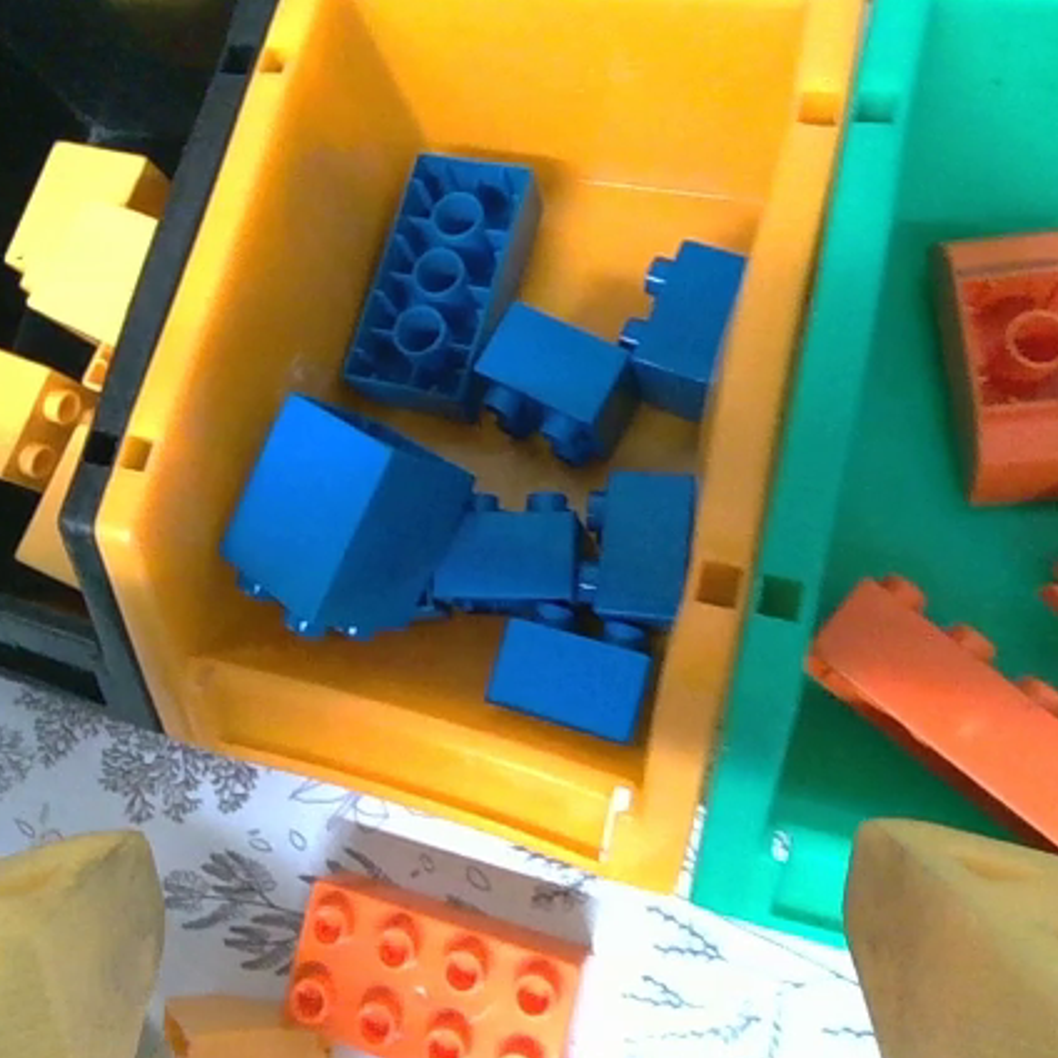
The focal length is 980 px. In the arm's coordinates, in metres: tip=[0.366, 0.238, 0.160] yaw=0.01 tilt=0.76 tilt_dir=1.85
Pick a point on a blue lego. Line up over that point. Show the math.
Blue lego: at (674, 345)
Where the gripper would land: (627, 830)
Offset right in the picture ≈ 0.015 m
Offset up in the picture ≈ 0.102 m
Picture right, in the arm's axes = (cos(yaw), sin(yaw)) = (cos(0.01), sin(0.01)) = (1.000, 0.010)
Picture up, in the arm's axes = (-sin(yaw), cos(yaw)) = (-0.010, 1.000)
Move = offset right * picture right + offset up * picture up = 0.015 * (1.000, 0.010) + 0.102 * (-0.010, 1.000) = (0.014, 0.102) m
Goal = tip + move = (0.366, 0.238) + (0.014, 0.102) = (0.380, 0.340) m
Distance to move = sqrt(0.014^2 + 0.102^2) = 0.103 m
Lined up before moving (within 0.02 m)? 0.103 >= 0.02, so no
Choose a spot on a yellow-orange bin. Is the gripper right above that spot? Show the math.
Yellow-orange bin: at (669, 83)
Where the gripper would land: (627, 830)
Offset right in the picture ≈ 0.020 m
Offset up in the picture ≈ 0.156 m
Picture right, in the arm's axes = (cos(yaw), sin(yaw)) = (cos(0.01), sin(0.01)) = (1.000, 0.010)
Picture up, in the arm's axes = (-sin(yaw), cos(yaw)) = (-0.010, 1.000)
Move = offset right * picture right + offset up * picture up = 0.020 * (1.000, 0.010) + 0.156 * (-0.010, 1.000) = (0.018, 0.156) m
Goal = tip + move = (0.366, 0.238) + (0.018, 0.156) = (0.384, 0.394) m
Distance to move = sqrt(0.018^2 + 0.156^2) = 0.157 m
Lined up (within 0.02 m)? 0.157 >= 0.02, so no
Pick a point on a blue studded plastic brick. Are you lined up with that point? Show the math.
Blue studded plastic brick: at (348, 515)
Where the gripper would land: (627, 830)
Offset right in the picture ≈ -0.048 m
Offset up in the picture ≈ 0.059 m
Picture right, in the arm's axes = (cos(yaw), sin(yaw)) = (cos(0.01), sin(0.01)) = (1.000, 0.010)
Picture up, in the arm's axes = (-sin(yaw), cos(yaw)) = (-0.010, 1.000)
Move = offset right * picture right + offset up * picture up = -0.048 * (1.000, 0.010) + 0.059 * (-0.010, 1.000) = (-0.049, 0.059) m
Goal = tip + move = (0.366, 0.238) + (-0.049, 0.059) = (0.317, 0.297) m
Distance to move = sqrt((-0.049)^2 + 0.059^2) = 0.077 m
Lined up (within 0.02 m)? 0.077 >= 0.02, so no
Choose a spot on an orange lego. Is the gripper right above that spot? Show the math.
Orange lego: at (996, 737)
Where the gripper would land: (627, 830)
Offset right in the picture ≈ 0.069 m
Offset up in the picture ≈ 0.015 m
Picture right, in the arm's axes = (cos(yaw), sin(yaw)) = (cos(0.01), sin(0.01)) = (1.000, 0.010)
Picture up, in the arm's axes = (-sin(yaw), cos(yaw)) = (-0.010, 1.000)
Move = offset right * picture right + offset up * picture up = 0.069 * (1.000, 0.010) + 0.015 * (-0.010, 1.000) = (0.069, 0.016) m
Goal = tip + move = (0.366, 0.238) + (0.069, 0.016) = (0.435, 0.254) m
Distance to move = sqrt(0.069^2 + 0.016^2) = 0.071 m
Lined up (within 0.02 m)? 0.071 >= 0.02, so no
